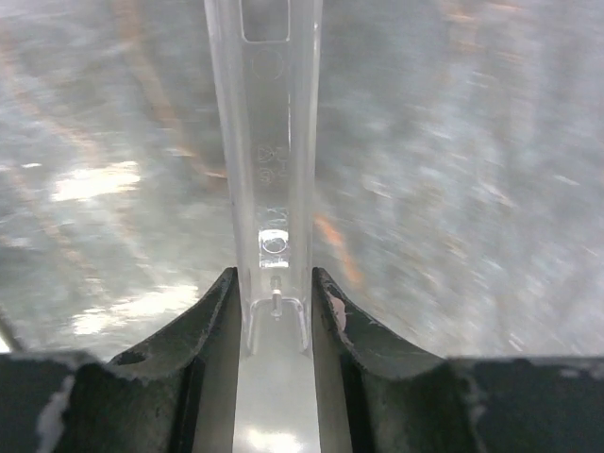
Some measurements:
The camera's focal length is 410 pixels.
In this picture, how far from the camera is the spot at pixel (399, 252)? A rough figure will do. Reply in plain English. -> 9 inches or so.
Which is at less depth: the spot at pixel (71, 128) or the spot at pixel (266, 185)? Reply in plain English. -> The spot at pixel (71, 128) is nearer the lens.
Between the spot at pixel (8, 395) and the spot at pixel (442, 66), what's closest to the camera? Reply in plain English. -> The spot at pixel (8, 395) is the nearer one.
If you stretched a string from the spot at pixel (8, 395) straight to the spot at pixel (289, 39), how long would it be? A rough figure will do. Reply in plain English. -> Close to 6 inches.
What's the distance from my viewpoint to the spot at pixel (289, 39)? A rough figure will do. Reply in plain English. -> About 6 inches.
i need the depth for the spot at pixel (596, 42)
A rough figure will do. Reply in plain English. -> I'd say 8 inches.
